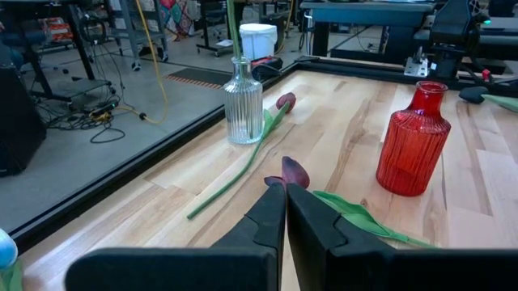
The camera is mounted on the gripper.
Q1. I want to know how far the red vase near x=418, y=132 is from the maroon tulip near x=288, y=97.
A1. 0.268 m.

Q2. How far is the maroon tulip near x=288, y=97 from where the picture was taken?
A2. 0.504 m.

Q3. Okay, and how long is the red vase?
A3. 0.130 m.

